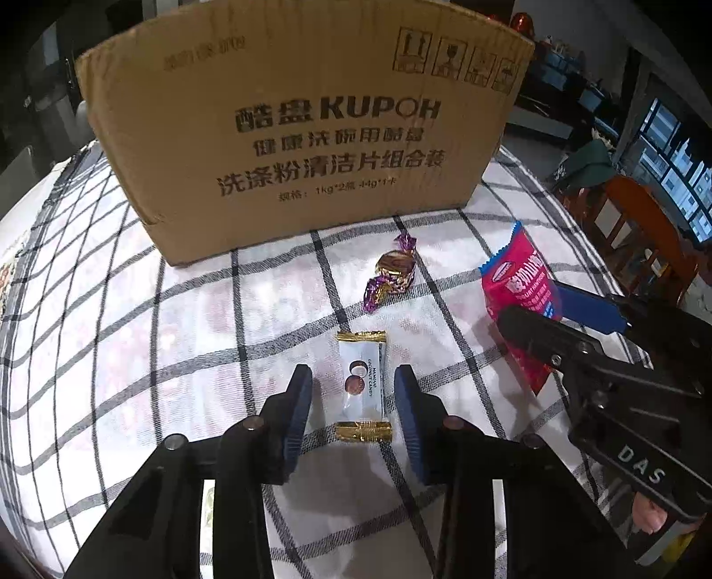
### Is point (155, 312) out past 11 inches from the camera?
Nope.

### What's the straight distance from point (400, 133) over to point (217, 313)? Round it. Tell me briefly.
Point (217, 313) lies at a distance from point (400, 133) of about 6 inches.

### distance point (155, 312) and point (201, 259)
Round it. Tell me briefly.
The straight-line distance between point (155, 312) and point (201, 259) is 2 inches.

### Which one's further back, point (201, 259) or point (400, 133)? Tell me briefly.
Seen from the camera, of point (201, 259) and point (400, 133) the further one is point (201, 259).

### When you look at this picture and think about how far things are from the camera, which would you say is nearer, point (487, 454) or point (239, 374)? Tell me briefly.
Looking at point (487, 454) and point (239, 374), what sits nearer the lens is point (487, 454).

